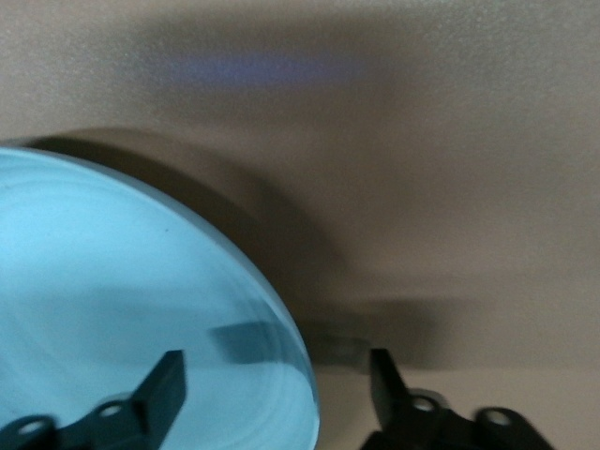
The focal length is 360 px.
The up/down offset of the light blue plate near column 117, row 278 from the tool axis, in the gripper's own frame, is 0.04 m up.
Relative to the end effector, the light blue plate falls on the left.
